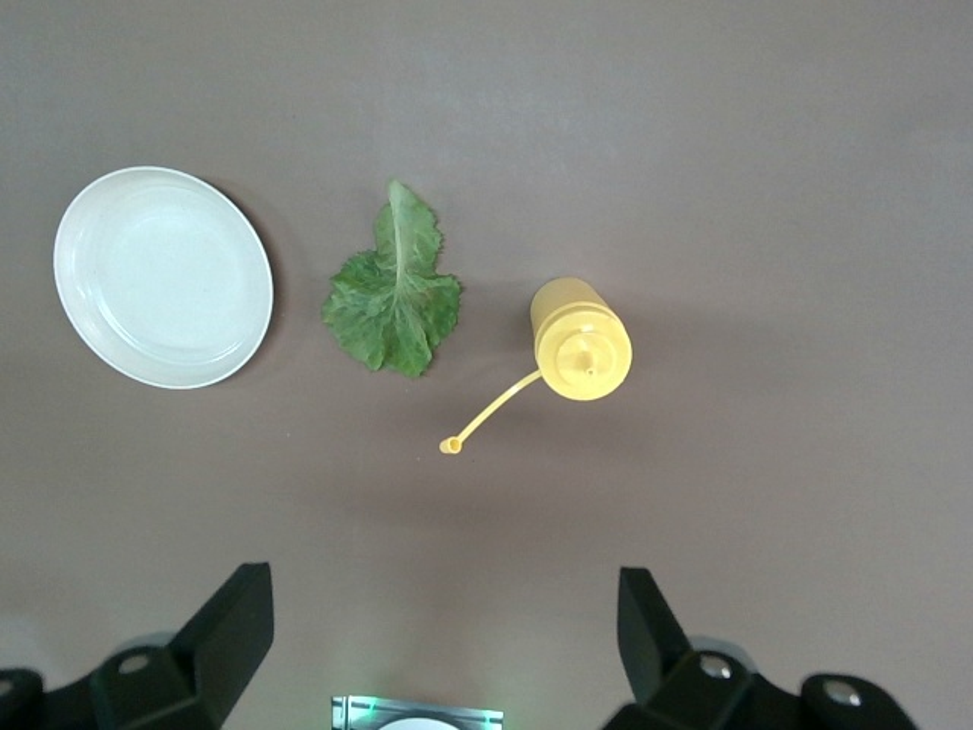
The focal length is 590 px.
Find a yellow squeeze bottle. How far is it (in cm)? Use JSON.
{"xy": [578, 338], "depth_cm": 37.2}
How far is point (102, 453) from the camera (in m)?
0.597
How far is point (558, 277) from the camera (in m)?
0.533
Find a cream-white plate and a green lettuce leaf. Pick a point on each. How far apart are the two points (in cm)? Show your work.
Cream-white plate: at (163, 276), depth ~ 54.1 cm
Green lettuce leaf: at (394, 297), depth ~ 52.3 cm
Gap across the image ~ 21.9 cm
Depth gap = 54.1 - 52.3 = 1.8 cm
Total distance = sqrt(gap across the image**2 + depth gap**2) = sqrt(21.9**2 + 1.8**2) = 22.0 cm
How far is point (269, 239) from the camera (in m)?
0.534
